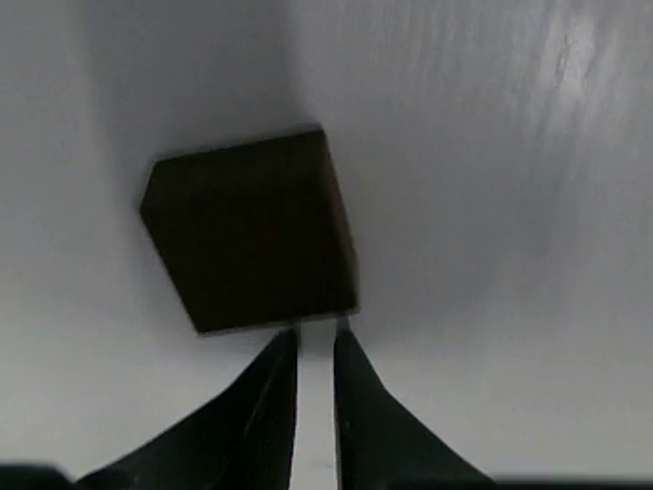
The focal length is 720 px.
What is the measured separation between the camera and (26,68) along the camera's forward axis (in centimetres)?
10.8

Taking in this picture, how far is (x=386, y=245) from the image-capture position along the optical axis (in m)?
0.131

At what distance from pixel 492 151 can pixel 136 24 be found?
0.192ft

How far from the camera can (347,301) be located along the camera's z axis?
119mm

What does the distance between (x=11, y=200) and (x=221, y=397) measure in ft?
0.170

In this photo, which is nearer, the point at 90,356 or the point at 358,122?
the point at 358,122

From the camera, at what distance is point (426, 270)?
0.135 metres

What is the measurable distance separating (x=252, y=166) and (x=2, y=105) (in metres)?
0.040

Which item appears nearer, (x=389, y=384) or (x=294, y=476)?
(x=389, y=384)

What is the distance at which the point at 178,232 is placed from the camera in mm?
110

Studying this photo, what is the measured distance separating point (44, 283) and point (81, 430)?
0.047m

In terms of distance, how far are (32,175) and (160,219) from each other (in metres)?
0.028

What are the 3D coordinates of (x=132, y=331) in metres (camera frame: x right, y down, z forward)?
(-0.039, 0.017, 0.145)

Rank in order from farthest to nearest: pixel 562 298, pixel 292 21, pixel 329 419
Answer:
pixel 329 419, pixel 562 298, pixel 292 21

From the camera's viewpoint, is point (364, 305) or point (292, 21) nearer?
point (292, 21)

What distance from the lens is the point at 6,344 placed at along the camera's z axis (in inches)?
5.81

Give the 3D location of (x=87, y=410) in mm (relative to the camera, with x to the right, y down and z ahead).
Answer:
(-54, 37, 162)

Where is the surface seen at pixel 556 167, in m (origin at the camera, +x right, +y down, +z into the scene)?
(0.039, -0.013, 0.120)

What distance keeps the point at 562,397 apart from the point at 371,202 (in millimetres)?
71

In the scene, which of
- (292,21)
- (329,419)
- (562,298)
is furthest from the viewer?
(329,419)

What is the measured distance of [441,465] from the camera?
81 mm

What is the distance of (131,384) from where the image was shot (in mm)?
156

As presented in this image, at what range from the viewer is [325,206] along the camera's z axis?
0.107 meters
